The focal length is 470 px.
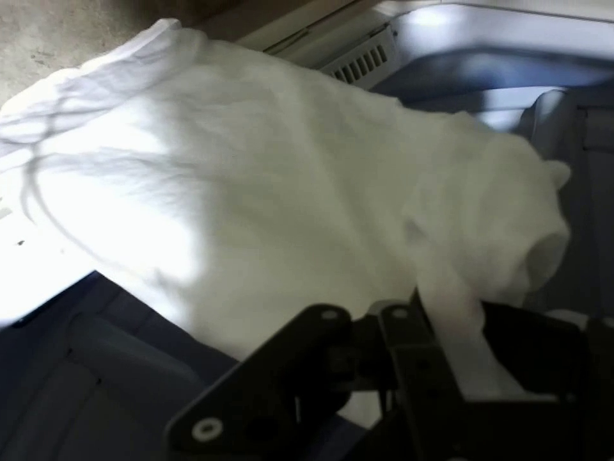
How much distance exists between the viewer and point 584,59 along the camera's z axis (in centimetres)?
37.5

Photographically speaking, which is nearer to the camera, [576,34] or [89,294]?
[576,34]

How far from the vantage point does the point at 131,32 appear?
2.366 feet

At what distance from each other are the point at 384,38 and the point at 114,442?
19.16 inches

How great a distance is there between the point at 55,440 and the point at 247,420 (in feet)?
1.489

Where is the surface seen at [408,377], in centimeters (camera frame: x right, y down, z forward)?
(2.0, 2.9, 9.1)

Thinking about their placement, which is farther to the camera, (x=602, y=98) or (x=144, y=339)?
(x=144, y=339)

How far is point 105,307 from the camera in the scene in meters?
0.517

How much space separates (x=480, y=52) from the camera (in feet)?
1.470

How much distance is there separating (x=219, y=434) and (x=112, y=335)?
453 millimetres

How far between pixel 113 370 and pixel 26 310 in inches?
6.83

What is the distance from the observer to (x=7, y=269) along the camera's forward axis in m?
0.337

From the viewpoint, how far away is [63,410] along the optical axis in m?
0.474

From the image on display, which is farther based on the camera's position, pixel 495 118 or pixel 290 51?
pixel 495 118

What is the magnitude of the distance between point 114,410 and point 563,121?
561 millimetres

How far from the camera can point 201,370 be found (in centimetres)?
52.6

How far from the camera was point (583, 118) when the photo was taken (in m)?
0.471

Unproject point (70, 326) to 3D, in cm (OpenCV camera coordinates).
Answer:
(-23.2, 9.5, 48.6)

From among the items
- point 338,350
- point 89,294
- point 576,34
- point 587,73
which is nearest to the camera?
point 338,350

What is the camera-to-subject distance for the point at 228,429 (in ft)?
0.295

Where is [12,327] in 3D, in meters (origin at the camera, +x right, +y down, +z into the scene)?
(-0.214, 0.071, 0.363)

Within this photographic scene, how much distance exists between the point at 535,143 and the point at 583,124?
5.2 centimetres

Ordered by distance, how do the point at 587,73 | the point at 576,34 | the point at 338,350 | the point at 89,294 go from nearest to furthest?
1. the point at 338,350
2. the point at 576,34
3. the point at 587,73
4. the point at 89,294
